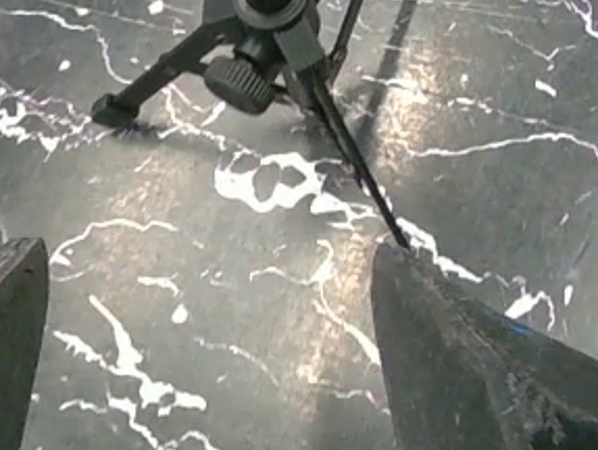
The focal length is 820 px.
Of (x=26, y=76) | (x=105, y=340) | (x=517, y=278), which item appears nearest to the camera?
(x=517, y=278)

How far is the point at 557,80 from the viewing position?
31.4 cm

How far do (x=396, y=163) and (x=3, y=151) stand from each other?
0.565 feet

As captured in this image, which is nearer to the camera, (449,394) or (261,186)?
(449,394)

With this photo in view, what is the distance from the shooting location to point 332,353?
0.307 m

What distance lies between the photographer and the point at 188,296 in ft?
1.053

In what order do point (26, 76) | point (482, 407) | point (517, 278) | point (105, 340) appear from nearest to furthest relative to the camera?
point (482, 407), point (517, 278), point (105, 340), point (26, 76)

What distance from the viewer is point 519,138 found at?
12.29 inches

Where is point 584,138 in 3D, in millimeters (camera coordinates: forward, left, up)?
(308, -104, 32)

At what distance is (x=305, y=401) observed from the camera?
12.00 inches

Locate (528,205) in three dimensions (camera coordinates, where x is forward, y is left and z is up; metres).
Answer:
(0.306, -0.083, 0.008)

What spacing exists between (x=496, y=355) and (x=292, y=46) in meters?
0.166

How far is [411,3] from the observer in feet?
1.089

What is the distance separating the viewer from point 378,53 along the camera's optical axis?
12.99 inches

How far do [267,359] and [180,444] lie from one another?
0.150 ft

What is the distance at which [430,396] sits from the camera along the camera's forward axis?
0.379 feet

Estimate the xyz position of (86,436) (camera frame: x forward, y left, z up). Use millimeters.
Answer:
(316, 83, -82)

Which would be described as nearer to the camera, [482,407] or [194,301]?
[482,407]

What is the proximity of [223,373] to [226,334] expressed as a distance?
15 mm

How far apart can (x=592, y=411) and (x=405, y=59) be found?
0.263m

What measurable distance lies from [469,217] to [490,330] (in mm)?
208

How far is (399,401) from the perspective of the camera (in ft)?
0.441

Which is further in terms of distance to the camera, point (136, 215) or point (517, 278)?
point (136, 215)
